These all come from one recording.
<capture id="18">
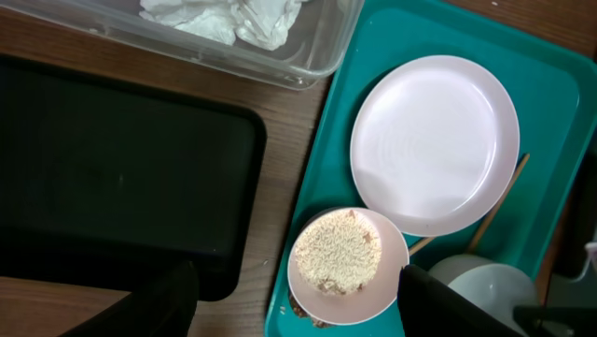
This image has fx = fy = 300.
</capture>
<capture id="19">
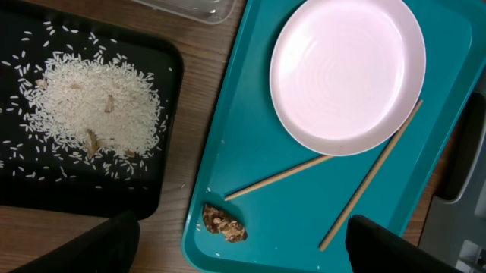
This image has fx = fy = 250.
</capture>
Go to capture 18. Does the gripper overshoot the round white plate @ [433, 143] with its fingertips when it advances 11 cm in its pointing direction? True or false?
false

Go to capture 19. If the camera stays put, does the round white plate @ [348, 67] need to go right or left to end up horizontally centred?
left

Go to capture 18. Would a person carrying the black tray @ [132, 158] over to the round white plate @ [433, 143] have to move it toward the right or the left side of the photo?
right

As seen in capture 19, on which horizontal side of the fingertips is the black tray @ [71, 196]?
left

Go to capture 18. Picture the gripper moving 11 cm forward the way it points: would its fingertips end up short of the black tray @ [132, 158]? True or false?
true

